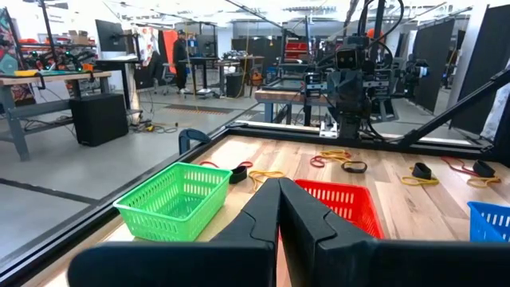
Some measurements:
Advance the TCP 6 inches along its approach direction: would it remain short of the red basket @ [344, 198]? (Y/N)
Y
Could you work out the full three-part move from my fingertips to the green basket @ [170, 206]?
left 6.1 inches / down 7.4 inches / forward 10.8 inches
Moving forward 3 inches along where it's aimed, does the hand stay short of the blue basket @ [489, 226]? (Y/N)
Y
Is the gripper to the left of the red basket @ [344, 198] in the image? (Y/N)
Y
